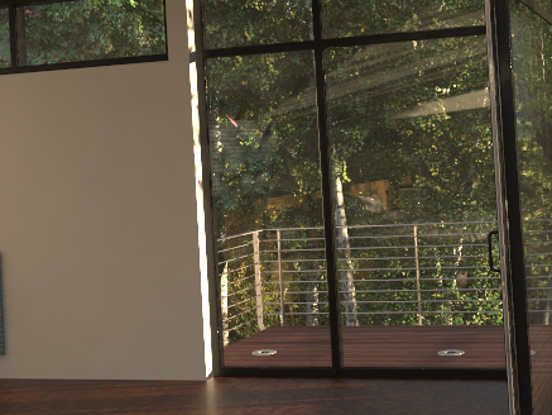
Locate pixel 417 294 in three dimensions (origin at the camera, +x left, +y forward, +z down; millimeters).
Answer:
(-833, 6588, 506)

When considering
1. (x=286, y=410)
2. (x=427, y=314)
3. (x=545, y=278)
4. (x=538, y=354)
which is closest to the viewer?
(x=538, y=354)

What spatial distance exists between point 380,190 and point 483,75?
912mm

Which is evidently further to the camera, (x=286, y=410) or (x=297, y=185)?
(x=297, y=185)

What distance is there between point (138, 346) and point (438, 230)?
2.05m

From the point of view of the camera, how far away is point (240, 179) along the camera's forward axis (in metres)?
6.94

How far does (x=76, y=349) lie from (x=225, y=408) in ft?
4.92

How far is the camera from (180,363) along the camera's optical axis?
23.1 feet

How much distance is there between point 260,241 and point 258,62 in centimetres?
110

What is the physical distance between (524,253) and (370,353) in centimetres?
223

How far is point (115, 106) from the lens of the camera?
7.09m

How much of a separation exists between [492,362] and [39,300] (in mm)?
2928

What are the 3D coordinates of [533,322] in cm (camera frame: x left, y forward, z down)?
(-110, 478, 49)

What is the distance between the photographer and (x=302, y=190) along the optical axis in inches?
268

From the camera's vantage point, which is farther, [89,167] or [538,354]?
[89,167]

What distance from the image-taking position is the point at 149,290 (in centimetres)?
709

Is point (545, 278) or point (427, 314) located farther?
point (427, 314)

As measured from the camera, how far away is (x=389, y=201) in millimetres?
6611

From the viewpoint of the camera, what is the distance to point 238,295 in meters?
7.00

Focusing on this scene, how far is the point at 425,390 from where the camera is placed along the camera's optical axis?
629 cm

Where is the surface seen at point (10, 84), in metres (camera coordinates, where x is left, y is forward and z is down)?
(1.73, 7.35, -0.81)

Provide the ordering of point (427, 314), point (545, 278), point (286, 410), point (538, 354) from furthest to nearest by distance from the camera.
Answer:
1. point (427, 314)
2. point (286, 410)
3. point (545, 278)
4. point (538, 354)

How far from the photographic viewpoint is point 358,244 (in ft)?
22.0
